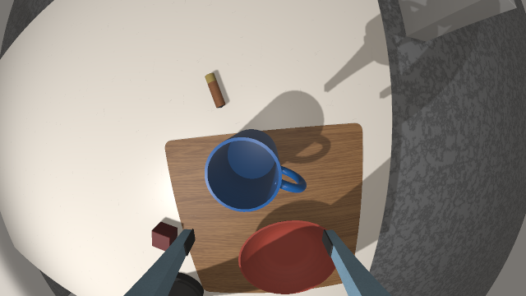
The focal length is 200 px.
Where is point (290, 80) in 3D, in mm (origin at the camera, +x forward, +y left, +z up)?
(275, -39, 96)

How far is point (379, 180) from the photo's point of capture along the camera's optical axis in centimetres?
29.5

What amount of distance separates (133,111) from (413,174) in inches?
57.23

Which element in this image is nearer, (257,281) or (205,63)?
(205,63)

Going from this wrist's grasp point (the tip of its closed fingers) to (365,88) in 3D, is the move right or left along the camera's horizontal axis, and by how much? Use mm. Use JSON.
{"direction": "right", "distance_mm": 158}

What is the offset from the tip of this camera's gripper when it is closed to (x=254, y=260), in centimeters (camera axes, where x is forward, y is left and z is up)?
(20.4, 1.2, -14.2)

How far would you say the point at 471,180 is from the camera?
1.061 metres

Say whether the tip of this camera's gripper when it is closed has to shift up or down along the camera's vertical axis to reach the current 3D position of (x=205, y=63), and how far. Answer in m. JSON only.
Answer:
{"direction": "up", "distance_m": 0.174}

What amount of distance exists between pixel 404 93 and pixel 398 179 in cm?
53.4

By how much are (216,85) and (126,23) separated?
0.767ft

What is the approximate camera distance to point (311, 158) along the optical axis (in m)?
0.291

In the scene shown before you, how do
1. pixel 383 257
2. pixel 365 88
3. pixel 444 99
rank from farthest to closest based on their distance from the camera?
pixel 383 257 → pixel 444 99 → pixel 365 88

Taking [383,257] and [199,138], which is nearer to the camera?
[199,138]

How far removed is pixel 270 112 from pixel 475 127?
186.6 cm

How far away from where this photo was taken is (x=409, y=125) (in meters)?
1.020

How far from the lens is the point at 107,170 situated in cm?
30.8

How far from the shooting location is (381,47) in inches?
10.19

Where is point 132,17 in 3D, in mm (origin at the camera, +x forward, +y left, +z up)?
(260, 237, 238)

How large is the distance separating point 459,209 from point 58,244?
250.4 cm

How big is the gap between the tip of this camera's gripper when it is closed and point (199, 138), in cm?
21.8

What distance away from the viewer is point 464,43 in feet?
2.887

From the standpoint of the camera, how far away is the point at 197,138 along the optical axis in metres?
0.292

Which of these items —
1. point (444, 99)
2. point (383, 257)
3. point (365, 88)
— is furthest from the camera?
point (383, 257)

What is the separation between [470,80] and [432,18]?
32.04 inches

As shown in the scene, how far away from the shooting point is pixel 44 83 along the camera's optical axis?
282mm

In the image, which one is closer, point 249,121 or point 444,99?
point 249,121

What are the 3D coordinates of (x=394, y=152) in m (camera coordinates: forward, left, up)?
(1.051, -0.795, -0.027)
